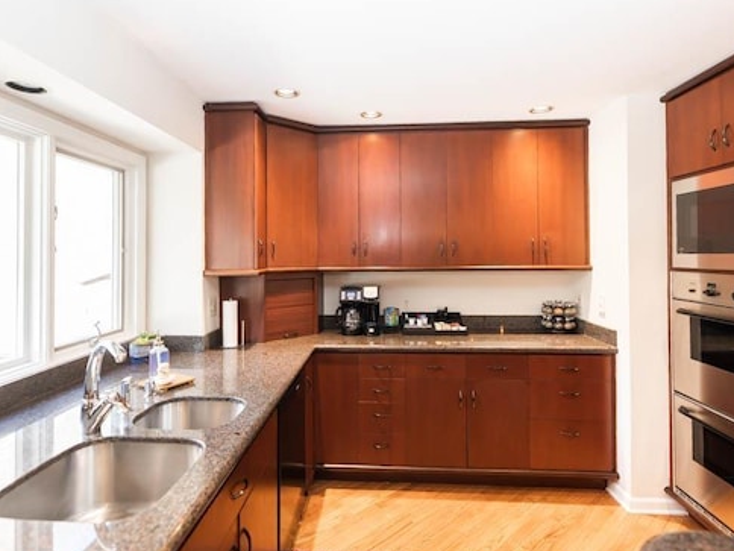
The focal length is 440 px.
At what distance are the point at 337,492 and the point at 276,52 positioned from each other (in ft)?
8.25

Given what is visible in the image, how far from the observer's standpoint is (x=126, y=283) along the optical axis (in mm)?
2678

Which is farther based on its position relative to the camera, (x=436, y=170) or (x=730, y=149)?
(x=436, y=170)

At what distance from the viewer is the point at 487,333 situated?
328cm

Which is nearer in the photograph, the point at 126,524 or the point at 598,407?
the point at 126,524

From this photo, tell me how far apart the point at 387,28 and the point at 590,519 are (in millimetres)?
2736

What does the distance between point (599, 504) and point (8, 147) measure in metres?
3.50

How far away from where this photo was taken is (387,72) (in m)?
2.22

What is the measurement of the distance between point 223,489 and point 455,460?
1.86 meters

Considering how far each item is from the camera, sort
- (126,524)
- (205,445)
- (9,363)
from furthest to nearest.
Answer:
(9,363) > (205,445) > (126,524)

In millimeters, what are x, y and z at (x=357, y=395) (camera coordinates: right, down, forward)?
(-57, 764, 2852)

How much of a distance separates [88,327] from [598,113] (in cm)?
326

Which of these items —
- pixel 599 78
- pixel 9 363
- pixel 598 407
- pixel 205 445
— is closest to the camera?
pixel 205 445

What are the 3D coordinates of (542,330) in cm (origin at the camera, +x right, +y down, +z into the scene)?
(131, 40, 323)

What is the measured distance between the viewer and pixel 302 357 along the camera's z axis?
8.46 ft

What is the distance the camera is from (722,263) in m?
2.05

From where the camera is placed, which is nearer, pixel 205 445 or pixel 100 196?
pixel 205 445

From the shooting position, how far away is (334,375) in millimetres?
2865

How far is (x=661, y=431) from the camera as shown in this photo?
2.48 metres

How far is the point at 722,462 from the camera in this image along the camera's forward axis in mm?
2089

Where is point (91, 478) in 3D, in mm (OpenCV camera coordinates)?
(-867, 641, 1455)

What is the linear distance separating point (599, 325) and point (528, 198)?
97cm

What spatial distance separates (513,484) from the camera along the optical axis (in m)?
2.82
